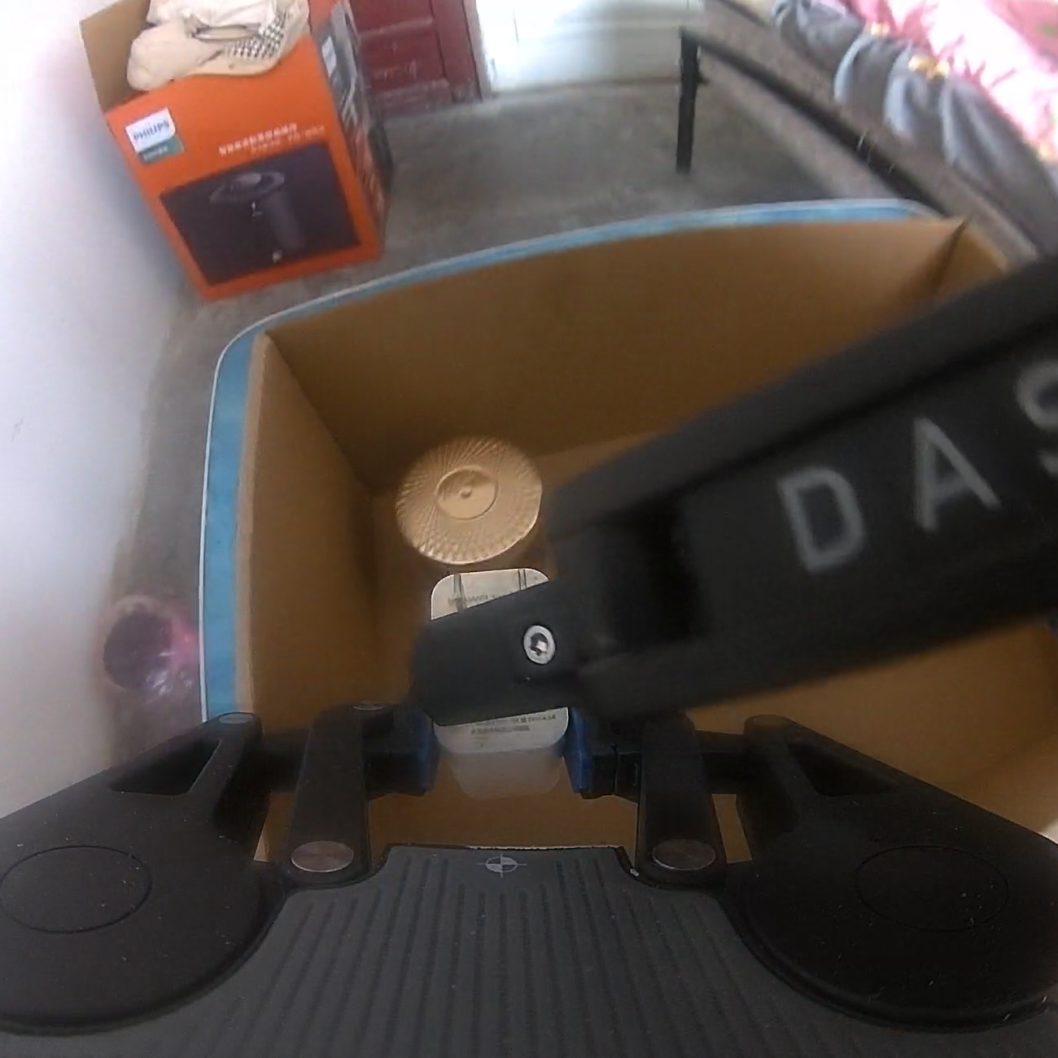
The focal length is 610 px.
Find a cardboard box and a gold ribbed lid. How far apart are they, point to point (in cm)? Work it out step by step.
Cardboard box: at (264, 177), depth ≈ 91.5 cm
Gold ribbed lid: at (468, 501), depth ≈ 22.3 cm
Difference across the image ≈ 77.6 cm
Depth difference = 91.5 − 22.3 = 69.2 cm
Straight-line distance = √(difference across the image² + depth difference²) = √(77.6² + 69.2²) = 104.0 cm
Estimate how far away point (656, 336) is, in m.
0.23
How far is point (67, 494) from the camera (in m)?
0.75
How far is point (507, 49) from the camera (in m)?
1.36
